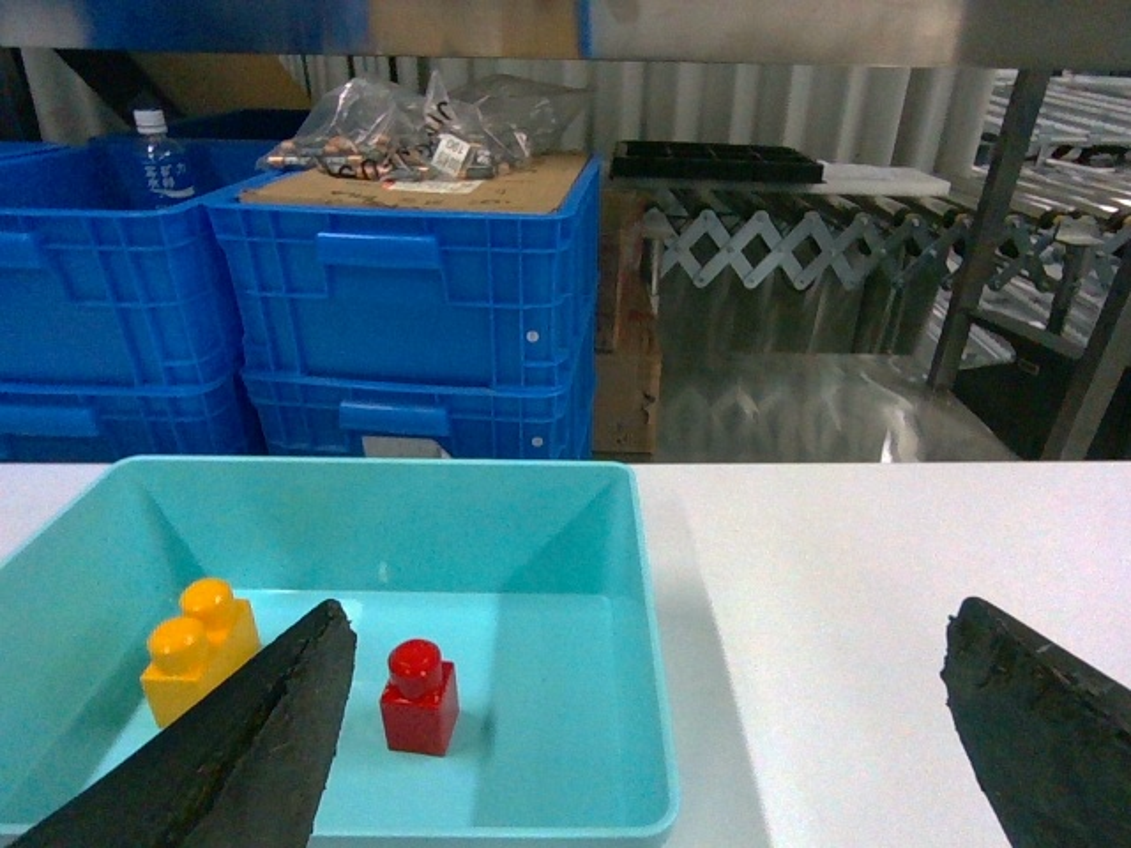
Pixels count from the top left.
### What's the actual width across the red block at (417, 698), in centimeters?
about 3.8 cm

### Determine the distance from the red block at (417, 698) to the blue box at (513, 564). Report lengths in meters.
about 0.128 m

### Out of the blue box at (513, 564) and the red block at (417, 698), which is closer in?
the red block

